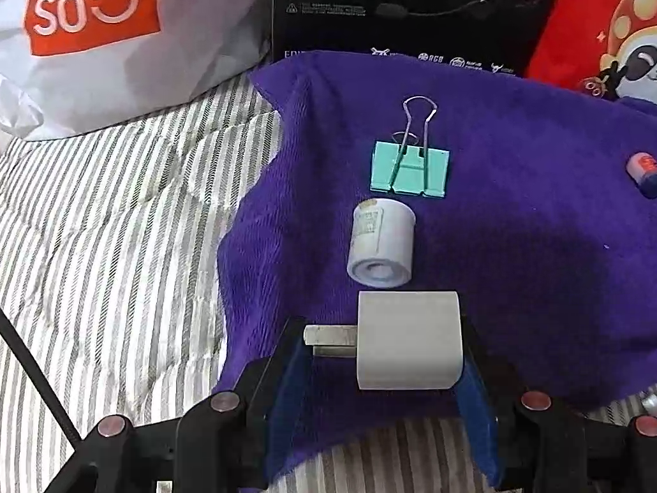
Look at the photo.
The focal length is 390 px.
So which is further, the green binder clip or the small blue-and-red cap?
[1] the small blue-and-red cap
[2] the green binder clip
[1] the small blue-and-red cap
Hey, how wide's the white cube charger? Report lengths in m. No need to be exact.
0.03 m.
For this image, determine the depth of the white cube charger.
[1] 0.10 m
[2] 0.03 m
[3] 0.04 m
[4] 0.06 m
[1] 0.10 m
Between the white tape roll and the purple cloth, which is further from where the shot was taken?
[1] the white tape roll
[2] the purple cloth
[2] the purple cloth
